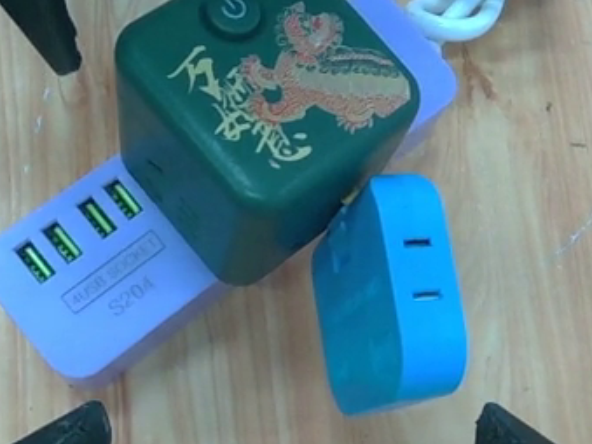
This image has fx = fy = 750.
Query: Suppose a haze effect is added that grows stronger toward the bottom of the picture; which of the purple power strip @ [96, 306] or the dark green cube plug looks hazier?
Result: the purple power strip
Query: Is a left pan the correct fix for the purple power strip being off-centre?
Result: yes
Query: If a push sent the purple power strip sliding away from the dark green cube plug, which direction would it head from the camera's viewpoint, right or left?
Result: left
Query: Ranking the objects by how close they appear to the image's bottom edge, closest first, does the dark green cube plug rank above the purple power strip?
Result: no
